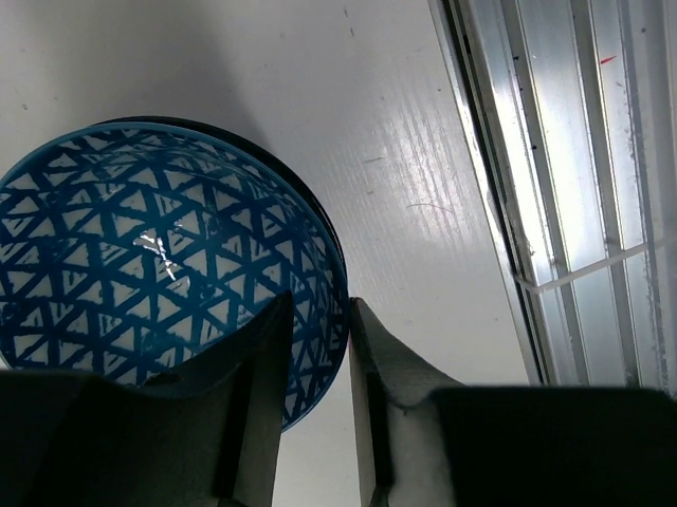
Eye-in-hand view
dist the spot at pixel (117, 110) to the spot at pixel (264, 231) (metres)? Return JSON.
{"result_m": 0.08}
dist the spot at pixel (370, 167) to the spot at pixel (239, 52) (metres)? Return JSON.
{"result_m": 0.07}
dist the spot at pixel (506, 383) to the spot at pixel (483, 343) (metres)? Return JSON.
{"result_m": 0.04}
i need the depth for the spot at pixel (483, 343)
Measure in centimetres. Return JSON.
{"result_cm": 23}
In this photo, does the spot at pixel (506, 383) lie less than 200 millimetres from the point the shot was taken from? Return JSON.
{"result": false}
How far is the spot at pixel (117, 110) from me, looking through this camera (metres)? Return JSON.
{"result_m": 0.17}
